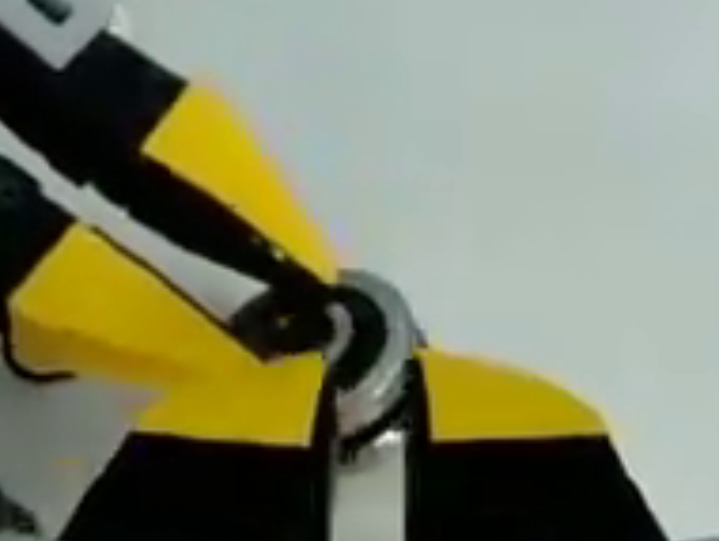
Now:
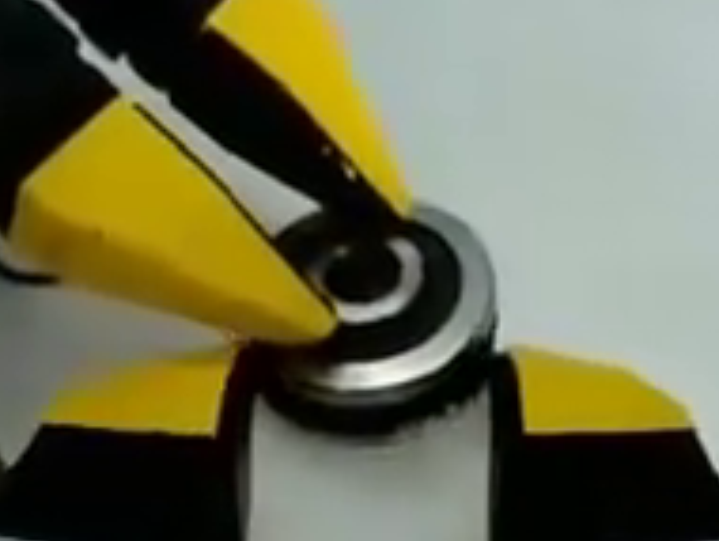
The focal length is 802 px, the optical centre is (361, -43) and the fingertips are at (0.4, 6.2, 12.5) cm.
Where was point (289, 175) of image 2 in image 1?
[237, 263]
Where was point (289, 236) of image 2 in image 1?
[244, 314]
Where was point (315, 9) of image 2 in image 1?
[237, 122]
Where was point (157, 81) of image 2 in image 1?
[117, 199]
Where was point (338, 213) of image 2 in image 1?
[281, 289]
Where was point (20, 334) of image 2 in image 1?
[49, 423]
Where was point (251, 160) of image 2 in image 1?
[205, 254]
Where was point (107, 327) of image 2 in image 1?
[122, 405]
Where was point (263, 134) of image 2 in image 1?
[206, 233]
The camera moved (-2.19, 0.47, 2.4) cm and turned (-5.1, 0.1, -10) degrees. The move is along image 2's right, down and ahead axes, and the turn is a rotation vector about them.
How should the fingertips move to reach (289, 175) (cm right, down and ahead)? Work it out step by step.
In image 1: (237, 263)
Lens distortion: too large to triangulate
Estimated depth ~ 13.3 cm
Right of the camera = (x - centre x) * depth / focal length = (289 - 361) * 13.3 / 802 = -1.2 cm
Down from the camera = (y - centre y) * depth / focal length = (175 - (-43)) * 13.3 / 802 = 3.6 cm
From the fingertips = (right, down, depth) - fingertips = (-1.2, 3.6, 13.3) - (0.4, 6.2, 12.5) = (-1.6, -2.6, 0.8) cm
Would closing now pinch that exact spot? no
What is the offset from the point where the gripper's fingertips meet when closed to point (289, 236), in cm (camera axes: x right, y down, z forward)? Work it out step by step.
In image 1: (244, 314)
Lens distortion: too large to triangulate
Estimated depth ~ 13.2 cm
Right of the camera ~ -1.2 cm
Down from the camera ~ 4.8 cm
From the fingertips = (right, down, depth) - fingertips = (-1.2, 4.8, 13.2) - (0.4, 6.2, 12.5) = (-1.6, -1.4, 0.7) cm
Would closing now pinch that exact spot? maybe
